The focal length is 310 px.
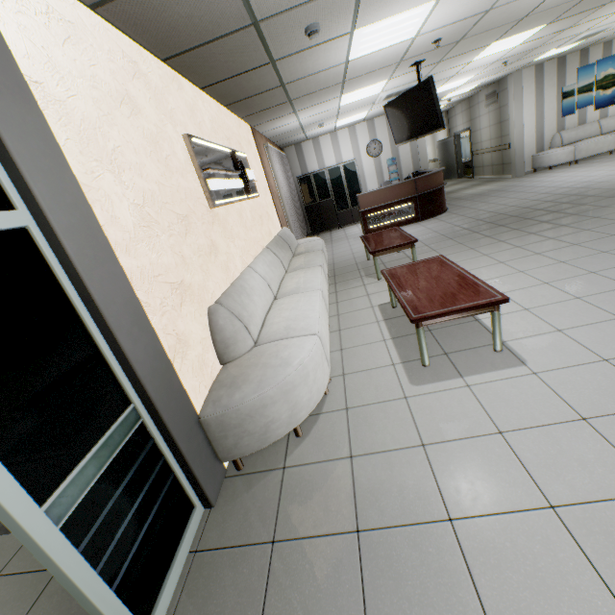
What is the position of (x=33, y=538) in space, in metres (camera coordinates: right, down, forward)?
(-1.01, 0.85, 1.13)

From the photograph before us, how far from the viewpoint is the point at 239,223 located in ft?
14.0

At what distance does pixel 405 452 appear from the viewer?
6.86ft

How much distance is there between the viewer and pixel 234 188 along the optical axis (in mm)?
4262

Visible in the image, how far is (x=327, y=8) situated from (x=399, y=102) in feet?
12.0

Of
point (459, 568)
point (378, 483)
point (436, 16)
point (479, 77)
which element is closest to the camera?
point (459, 568)

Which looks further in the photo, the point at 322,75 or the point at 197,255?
the point at 322,75

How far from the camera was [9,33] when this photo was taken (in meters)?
1.47

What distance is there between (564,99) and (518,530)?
555 inches

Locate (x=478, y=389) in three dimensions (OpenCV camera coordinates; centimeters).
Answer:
(134, 65, 242)

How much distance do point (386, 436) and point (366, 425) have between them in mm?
196

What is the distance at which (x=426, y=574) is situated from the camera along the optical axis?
146 centimetres

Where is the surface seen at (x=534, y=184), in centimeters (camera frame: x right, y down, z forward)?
(680, -370, 920)

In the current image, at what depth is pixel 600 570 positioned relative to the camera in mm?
1305

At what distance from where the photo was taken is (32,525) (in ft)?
3.72

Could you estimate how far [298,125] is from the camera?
26.3 ft

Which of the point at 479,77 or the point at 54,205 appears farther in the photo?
the point at 479,77

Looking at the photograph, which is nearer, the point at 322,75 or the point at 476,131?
the point at 322,75

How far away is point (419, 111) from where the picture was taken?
573 cm

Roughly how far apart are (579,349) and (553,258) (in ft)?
7.49

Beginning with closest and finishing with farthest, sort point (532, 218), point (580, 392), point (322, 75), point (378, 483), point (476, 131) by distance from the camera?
point (378, 483) < point (580, 392) < point (322, 75) < point (532, 218) < point (476, 131)

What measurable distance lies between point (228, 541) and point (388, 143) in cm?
1225

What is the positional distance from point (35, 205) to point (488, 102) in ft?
49.9
